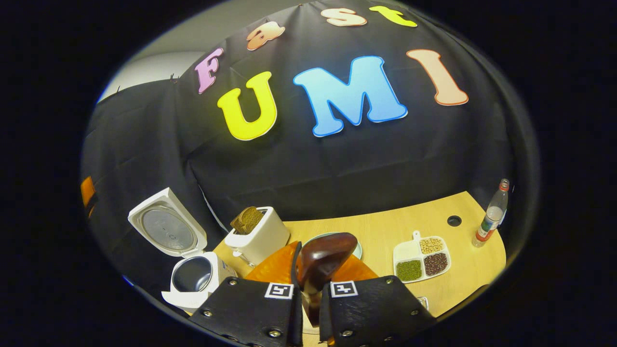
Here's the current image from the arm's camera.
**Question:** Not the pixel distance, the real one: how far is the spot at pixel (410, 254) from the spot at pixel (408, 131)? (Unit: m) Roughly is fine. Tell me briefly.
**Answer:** Going straight from the spot at pixel (410, 254) to the spot at pixel (408, 131) covers 0.41 m.

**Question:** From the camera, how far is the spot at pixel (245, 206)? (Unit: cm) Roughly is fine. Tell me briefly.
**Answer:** Relative to the camera, the spot at pixel (245, 206) sits at a depth of 73 cm.

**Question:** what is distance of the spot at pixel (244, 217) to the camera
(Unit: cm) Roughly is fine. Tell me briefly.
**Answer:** In this image, the depth of the spot at pixel (244, 217) is roughly 42 cm.

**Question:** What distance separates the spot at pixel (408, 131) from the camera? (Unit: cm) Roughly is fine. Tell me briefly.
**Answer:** Seen from the camera, the spot at pixel (408, 131) lies at a depth of 40 cm.

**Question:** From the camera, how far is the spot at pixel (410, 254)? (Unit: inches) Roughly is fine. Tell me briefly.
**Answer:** Relative to the camera, the spot at pixel (410, 254) sits at a depth of 12 in.

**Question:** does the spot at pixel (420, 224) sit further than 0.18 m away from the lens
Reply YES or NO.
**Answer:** YES.

